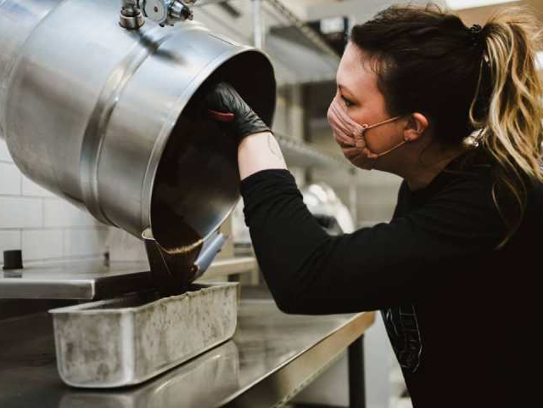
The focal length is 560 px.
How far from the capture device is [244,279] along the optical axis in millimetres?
2773

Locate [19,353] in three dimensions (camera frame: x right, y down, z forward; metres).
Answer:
(-0.52, 0.31, 1.16)

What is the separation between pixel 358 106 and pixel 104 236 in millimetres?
953

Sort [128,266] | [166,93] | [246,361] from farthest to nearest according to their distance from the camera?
[128,266], [246,361], [166,93]

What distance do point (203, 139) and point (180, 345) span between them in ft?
1.32

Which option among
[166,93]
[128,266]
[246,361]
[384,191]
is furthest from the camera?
[384,191]

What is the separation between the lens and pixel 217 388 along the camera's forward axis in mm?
893

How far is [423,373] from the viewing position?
42.5 inches

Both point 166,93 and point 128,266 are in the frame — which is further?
point 128,266

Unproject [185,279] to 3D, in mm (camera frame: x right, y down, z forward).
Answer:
(-163, 142, 1066)

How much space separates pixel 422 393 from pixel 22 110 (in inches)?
35.2

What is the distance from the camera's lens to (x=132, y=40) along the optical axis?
907 mm

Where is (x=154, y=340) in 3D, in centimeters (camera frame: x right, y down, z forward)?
(-19, 22, 91)

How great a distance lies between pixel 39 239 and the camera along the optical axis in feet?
5.63

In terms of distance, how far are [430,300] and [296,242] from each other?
33 centimetres

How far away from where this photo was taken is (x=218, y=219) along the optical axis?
113 cm

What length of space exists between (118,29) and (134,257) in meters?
0.75

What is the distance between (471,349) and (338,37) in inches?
105

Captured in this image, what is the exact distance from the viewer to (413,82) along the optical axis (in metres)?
0.94

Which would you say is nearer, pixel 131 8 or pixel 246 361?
pixel 131 8

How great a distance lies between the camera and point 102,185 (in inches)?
36.2

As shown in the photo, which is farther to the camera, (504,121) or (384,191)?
(384,191)

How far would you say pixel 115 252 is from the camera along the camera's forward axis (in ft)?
5.03
